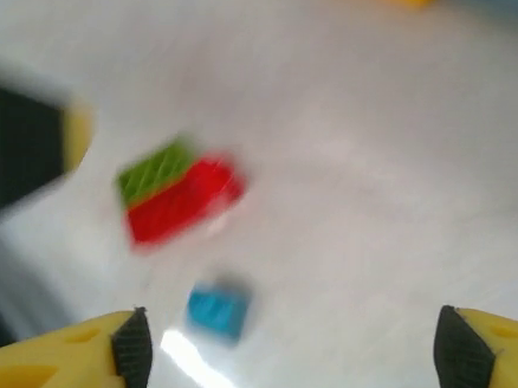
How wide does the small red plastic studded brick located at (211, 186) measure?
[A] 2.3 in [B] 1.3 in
[B]
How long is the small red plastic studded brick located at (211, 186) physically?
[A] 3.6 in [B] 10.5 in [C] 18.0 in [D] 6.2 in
[A]
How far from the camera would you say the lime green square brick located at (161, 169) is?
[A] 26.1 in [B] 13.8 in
[B]
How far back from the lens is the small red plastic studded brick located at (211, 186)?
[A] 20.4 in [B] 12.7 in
[B]
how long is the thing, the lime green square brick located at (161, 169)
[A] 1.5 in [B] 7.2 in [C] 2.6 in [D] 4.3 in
[C]
